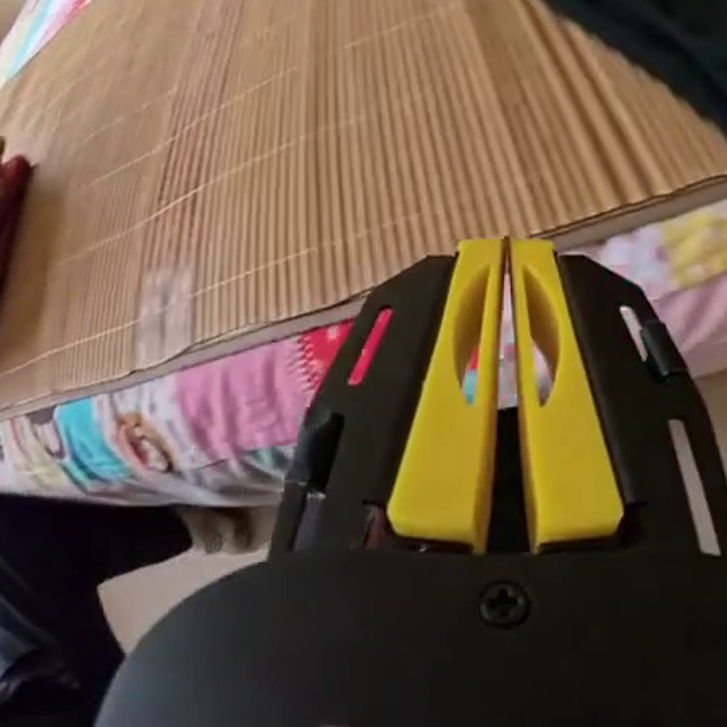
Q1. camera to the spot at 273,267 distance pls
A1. 32.6 centimetres

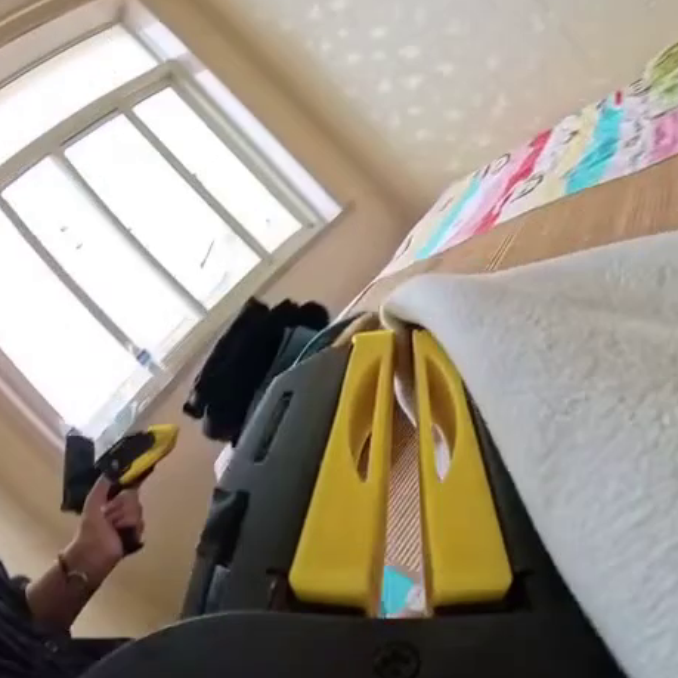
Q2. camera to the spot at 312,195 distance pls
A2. 227.8 centimetres

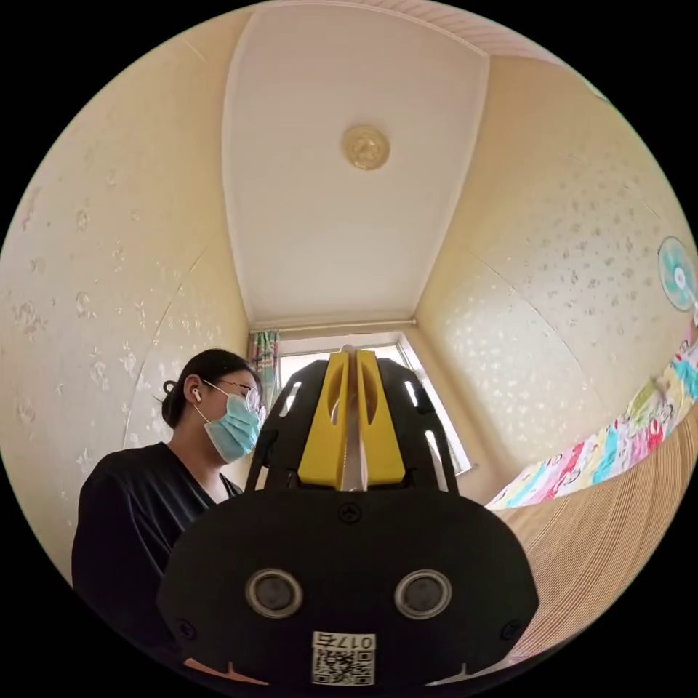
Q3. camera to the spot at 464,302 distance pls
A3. 218.5 centimetres

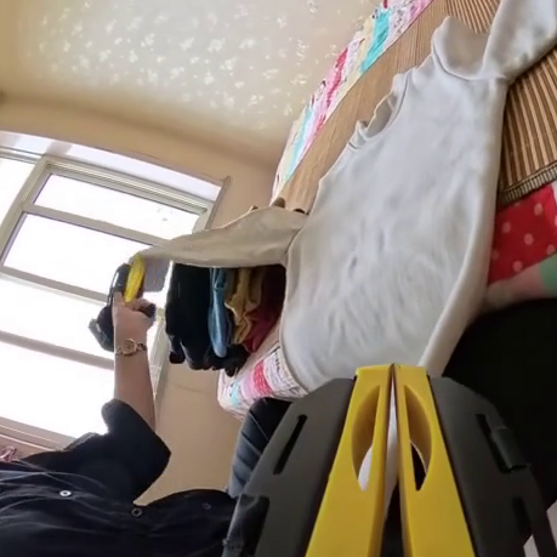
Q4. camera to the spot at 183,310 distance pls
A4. 108.9 centimetres

